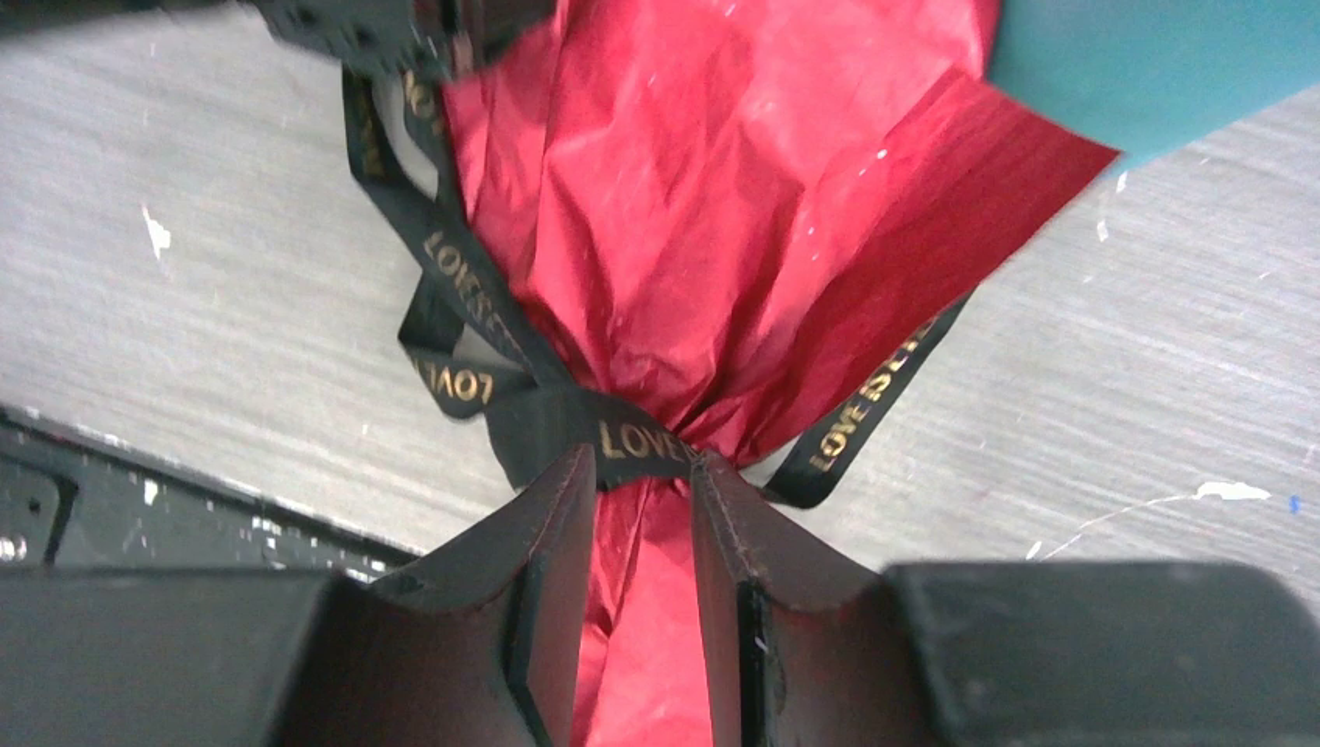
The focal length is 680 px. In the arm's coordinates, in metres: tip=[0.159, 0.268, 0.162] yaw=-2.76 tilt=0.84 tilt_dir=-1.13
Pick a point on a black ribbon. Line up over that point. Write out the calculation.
Black ribbon: pixel (614, 431)
Spot straight below the gripper: (664, 412)
Error right in the picture ~ -0.018 m
Error up in the picture ~ -0.006 m
Picture right, in the arm's axes = (cos(yaw), sin(yaw)) = (cos(-2.76), sin(-2.76)) = (-0.928, -0.372)
Picture up, in the arm's axes = (-sin(yaw), cos(yaw)) = (0.372, -0.928)
Move = error right * picture right + error up * picture up = -0.018 * (-0.928, -0.372) + (-0.006) * (0.372, -0.928) = (0.014, 0.012) m
New position = tip + move = (0.159, 0.268) + (0.014, 0.012) = (0.173, 0.280) m
Length of the move = sqrt(0.014**2 + 0.012**2) = 0.018 m
Already lined up (within 0.02 m)? 0.018 < 0.02, so yes
